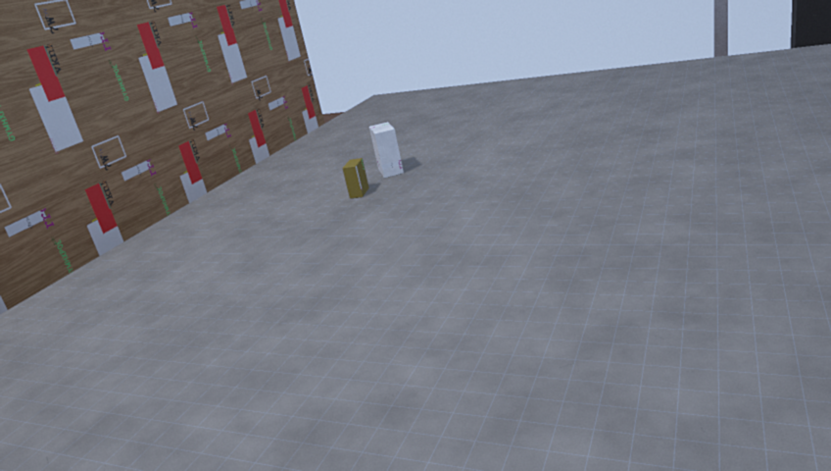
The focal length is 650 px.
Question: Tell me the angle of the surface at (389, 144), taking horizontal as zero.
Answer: 90°

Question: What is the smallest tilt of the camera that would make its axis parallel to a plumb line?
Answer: 67°

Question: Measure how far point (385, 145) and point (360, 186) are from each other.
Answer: 0.095 m

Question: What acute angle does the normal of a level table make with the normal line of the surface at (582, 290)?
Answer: 0°

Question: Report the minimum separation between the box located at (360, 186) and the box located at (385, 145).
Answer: 0.044 m

